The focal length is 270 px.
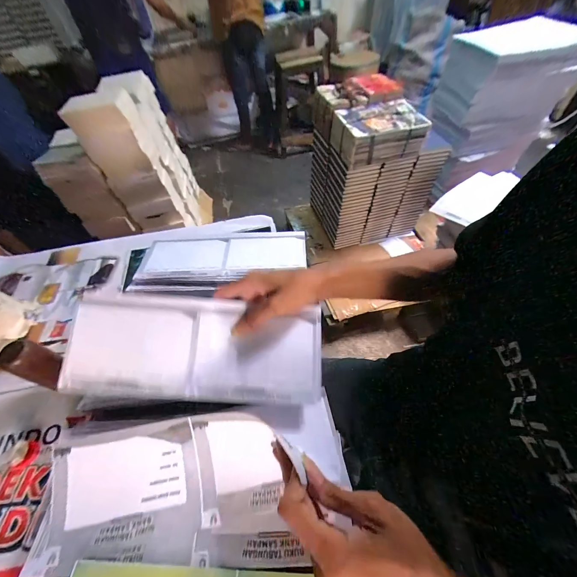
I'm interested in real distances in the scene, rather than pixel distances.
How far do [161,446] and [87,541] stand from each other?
103 mm

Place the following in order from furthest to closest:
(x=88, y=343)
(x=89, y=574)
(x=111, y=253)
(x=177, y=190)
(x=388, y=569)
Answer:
(x=177, y=190) > (x=111, y=253) > (x=88, y=343) > (x=89, y=574) > (x=388, y=569)

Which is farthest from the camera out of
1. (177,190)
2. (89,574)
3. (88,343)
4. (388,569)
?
(177,190)

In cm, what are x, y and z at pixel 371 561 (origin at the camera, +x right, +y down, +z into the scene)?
(5.7, 18.6, 18.1)

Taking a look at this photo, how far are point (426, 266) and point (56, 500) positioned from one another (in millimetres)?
510

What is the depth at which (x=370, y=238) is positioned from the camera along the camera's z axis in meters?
1.435

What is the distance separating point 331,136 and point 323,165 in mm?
260

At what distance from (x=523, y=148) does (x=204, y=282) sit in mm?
1899

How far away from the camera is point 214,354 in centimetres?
32.7

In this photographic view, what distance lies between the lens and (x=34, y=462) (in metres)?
0.347

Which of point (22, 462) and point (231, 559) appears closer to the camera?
point (231, 559)

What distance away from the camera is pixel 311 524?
7.58 inches

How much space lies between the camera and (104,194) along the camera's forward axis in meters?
1.196

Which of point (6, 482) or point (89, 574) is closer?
point (89, 574)

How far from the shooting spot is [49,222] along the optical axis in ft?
4.096

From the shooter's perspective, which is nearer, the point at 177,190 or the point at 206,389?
the point at 206,389

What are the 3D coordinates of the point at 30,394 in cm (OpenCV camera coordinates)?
(-39.0, 16.1, 40.3)

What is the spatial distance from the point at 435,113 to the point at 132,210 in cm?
177.8

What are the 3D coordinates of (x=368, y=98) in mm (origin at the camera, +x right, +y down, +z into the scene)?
(326, -778, 1094)

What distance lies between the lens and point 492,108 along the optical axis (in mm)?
1225

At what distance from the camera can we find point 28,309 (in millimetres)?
422

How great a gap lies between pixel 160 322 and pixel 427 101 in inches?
104.51

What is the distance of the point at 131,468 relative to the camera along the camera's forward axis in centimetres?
28.5
